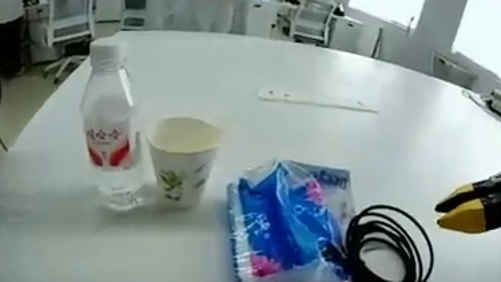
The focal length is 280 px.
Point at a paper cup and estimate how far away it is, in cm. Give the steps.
Pixel: (185, 143)
Opposite edges: (166, 201), (190, 118)
Span in the image = √((190 - 166)² + (201 - 118)²) = 86 px
Real span ≈ 9.2 cm
Distance from the camera = focal length × real span / span in the image = 280 × 9.2 / 86 = 30.0 cm
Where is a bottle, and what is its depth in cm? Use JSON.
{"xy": [110, 122], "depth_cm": 20.6}
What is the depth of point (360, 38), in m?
3.31
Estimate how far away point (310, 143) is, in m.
0.46
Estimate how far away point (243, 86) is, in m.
0.59
